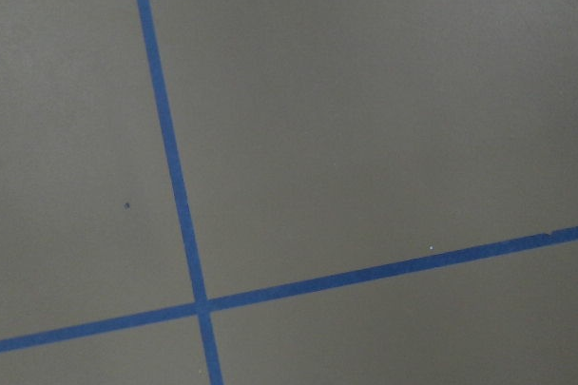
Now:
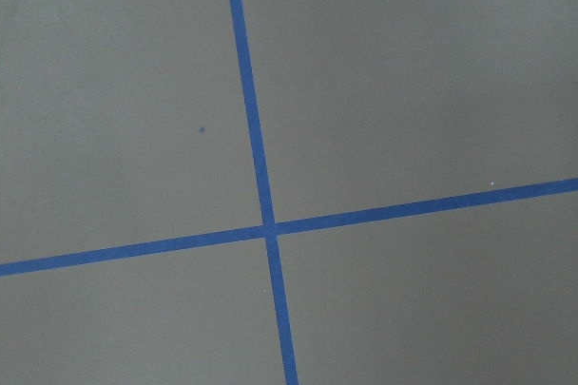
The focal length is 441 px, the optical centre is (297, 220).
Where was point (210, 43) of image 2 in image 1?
[132, 115]
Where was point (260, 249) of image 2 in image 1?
[193, 327]
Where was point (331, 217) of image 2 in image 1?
[265, 290]
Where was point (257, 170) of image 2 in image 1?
[186, 245]
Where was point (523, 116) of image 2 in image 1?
[458, 176]
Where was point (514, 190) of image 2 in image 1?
[454, 253]
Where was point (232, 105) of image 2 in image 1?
[157, 178]
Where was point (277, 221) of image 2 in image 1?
[209, 297]
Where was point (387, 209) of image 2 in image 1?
[323, 280]
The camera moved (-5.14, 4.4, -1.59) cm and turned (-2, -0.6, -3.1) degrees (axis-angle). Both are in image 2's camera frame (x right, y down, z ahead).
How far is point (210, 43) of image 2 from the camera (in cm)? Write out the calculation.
Same point in image 1: (132, 115)
Lens distortion: small
With the camera's turn undone = (132, 115) rotated by (2, 0.6, 3.1) degrees = (142, 90)
Shift in x = 142 - 210 = -68 px
Pixels from centre = 142 - 297 = -155 px
Depth = (focal length * move right - pixels from centre * move ahead) / shift = (441 * (-5.14) - (-155) * (-1.59)) / (-68) = (-2266.74 - 246.45) / (-68) = -2513.19 / (-68) = 37.0 cm
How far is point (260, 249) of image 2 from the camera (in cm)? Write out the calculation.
Same point in image 1: (193, 327)
Lens distortion: small
With the camera's turn undone = (193, 327) rotated by (2, 0.6, 3.1) degrees = (193, 305)
Shift in x = 193 - 260 = -67 px
Pixels from centre = 193 - 297 = -104 px
Depth = (focal length * move right - pixels from centre * move ahead) / shift = (441 * (-5.14) - (-104) * (-1.59)) / (-67) = (-2266.74 - 165.36) / (-67) = -2432.1 / (-67) = 36.3 cm
